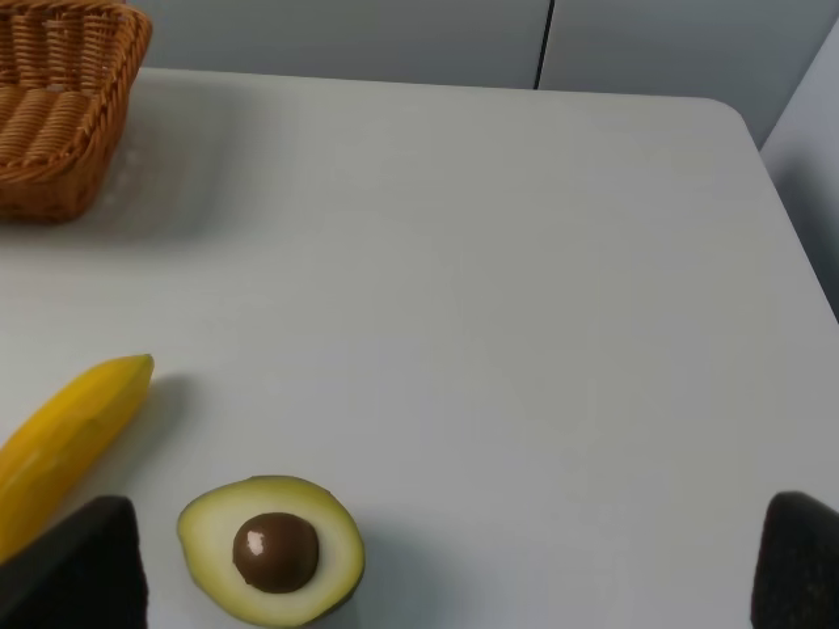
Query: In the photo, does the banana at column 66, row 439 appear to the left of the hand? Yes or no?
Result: Yes.
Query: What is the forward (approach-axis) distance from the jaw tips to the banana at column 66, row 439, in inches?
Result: 9
